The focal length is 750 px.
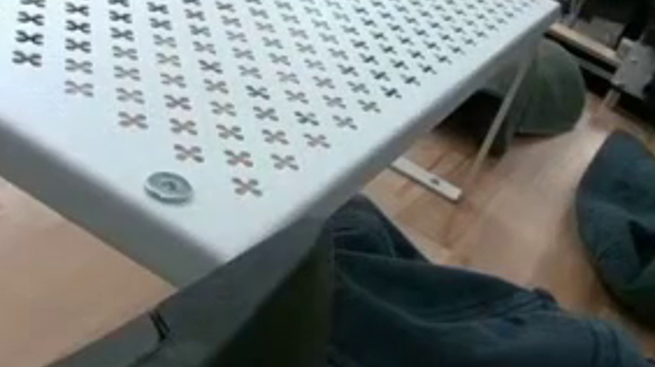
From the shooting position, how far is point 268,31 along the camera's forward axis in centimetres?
22.7

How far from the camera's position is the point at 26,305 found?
1.056 ft

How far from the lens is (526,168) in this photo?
52.6 cm

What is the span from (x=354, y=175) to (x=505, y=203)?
0.313 m

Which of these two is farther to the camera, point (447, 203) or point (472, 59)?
point (447, 203)

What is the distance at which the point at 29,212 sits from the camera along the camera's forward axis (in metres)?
0.363

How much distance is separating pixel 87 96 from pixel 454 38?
0.453ft

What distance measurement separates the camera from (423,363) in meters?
0.267

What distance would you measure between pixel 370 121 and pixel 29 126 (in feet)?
0.264

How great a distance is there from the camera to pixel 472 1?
311 millimetres

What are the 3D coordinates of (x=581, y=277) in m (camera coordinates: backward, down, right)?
(-0.436, 0.056, 0.152)

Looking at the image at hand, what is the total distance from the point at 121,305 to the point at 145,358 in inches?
10.85

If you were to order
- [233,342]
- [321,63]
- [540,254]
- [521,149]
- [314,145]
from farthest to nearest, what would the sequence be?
[521,149] > [540,254] > [321,63] > [314,145] > [233,342]

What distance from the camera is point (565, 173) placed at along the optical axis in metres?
0.536

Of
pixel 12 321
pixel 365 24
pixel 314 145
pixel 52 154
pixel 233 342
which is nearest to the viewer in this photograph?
pixel 233 342

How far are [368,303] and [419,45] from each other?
3.70 inches

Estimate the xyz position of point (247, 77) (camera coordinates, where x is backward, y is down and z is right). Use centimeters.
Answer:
(-20.1, -2.8, -2.0)

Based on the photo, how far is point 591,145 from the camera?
1.959ft

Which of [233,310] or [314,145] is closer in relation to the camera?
[233,310]

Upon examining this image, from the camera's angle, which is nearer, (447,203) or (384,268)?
(384,268)

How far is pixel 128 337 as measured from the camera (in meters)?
0.074

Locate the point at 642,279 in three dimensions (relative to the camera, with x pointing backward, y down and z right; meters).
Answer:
(-0.408, 0.055, 0.178)

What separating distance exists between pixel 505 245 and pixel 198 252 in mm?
314
